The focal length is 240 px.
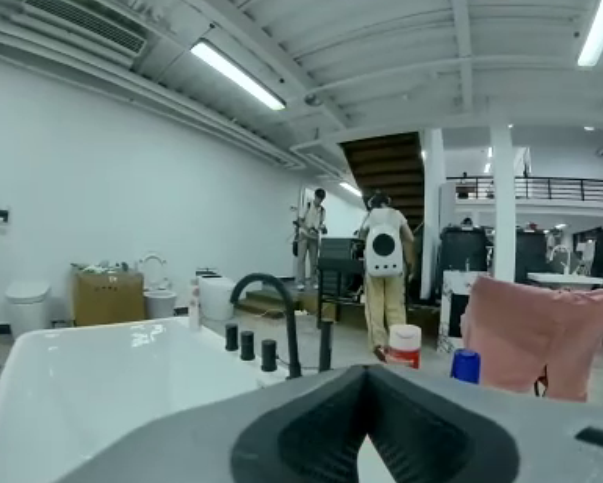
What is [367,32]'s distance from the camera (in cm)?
174.3

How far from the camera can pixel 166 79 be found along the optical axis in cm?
268.3

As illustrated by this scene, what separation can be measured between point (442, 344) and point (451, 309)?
375 millimetres

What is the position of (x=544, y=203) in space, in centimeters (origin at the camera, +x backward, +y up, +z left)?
(-487.7, 130.2, -739.7)

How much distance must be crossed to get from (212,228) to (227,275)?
80.6cm

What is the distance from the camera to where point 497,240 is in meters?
2.035

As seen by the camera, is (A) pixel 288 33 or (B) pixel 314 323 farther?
(B) pixel 314 323

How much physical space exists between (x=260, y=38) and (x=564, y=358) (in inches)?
121.29

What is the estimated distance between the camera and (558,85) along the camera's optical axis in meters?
1.357

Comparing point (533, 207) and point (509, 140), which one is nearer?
point (509, 140)

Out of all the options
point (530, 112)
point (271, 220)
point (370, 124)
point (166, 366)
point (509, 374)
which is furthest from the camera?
point (271, 220)

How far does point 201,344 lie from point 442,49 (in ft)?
9.717

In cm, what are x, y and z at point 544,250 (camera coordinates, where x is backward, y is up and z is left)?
(-187.6, -9.0, -283.3)

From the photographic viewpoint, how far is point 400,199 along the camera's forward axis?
429.1cm

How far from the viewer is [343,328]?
2.832 m

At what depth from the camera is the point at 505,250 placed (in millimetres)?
1971

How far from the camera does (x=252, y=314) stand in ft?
11.757

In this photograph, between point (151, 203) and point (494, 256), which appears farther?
point (151, 203)

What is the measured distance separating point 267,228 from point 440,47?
151.65 inches

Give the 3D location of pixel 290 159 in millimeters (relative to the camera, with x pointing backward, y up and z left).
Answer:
(-4338, 1518, 236)

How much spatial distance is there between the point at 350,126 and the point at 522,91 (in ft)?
7.917

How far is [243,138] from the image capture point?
11.559 feet

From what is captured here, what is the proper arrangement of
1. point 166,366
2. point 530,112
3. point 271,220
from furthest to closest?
point 271,220 → point 530,112 → point 166,366
